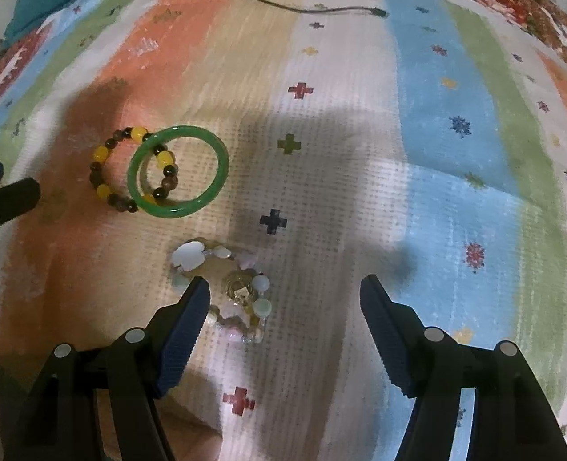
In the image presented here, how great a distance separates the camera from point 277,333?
150 millimetres

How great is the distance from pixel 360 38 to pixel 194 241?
0.820 ft

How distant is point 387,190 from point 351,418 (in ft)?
0.482

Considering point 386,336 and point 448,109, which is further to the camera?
point 448,109

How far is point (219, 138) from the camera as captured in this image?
0.188 meters

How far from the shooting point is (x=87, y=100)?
20.2 cm

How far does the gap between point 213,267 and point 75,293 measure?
4.38 inches

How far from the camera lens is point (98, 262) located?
0.161m

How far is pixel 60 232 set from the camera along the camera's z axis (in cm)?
16.4

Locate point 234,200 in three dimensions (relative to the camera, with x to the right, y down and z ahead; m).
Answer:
(-0.032, -0.019, 0.174)

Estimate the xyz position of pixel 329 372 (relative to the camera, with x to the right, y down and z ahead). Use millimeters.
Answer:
(26, 82, 141)

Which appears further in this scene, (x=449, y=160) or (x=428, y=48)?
(x=428, y=48)

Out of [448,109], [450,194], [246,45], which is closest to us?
[450,194]

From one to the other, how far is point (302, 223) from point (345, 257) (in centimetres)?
3.4

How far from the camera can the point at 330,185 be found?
17.3 cm

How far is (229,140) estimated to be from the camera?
0.612 feet

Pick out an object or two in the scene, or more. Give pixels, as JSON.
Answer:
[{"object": "brown-and-yellow bead bracelet", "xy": [165, 159]}, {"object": "tan box", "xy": [196, 448]}, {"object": "pale shell-and-stone bracelet", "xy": [227, 293]}]

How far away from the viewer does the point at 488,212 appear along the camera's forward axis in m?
0.165
